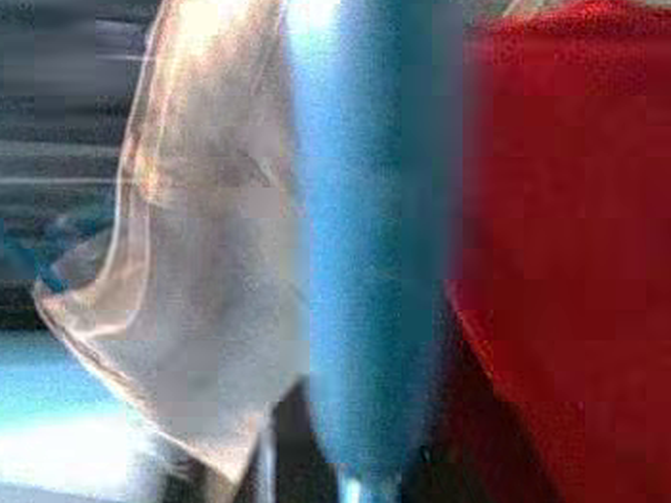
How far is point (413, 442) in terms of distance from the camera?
0.226 ft

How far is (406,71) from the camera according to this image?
0.190ft

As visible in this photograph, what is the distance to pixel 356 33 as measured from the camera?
5.8 centimetres

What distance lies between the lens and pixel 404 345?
6.4cm

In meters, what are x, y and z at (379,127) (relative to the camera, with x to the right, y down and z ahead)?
(0.003, -0.009, 0.058)

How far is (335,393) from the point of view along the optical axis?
0.066 meters

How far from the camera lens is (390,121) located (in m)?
0.058

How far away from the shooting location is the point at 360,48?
0.058 m

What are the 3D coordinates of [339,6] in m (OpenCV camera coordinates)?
(0.000, -0.018, 0.058)

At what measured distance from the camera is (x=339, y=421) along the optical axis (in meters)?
0.067

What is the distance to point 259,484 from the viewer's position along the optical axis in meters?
0.074
